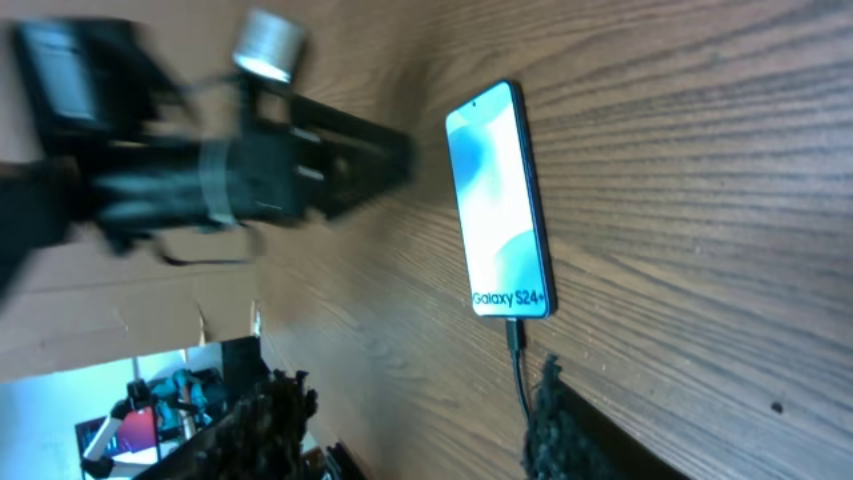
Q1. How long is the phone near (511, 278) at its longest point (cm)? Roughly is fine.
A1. ~15 cm

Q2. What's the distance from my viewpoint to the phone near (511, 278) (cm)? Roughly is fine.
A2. ~29 cm

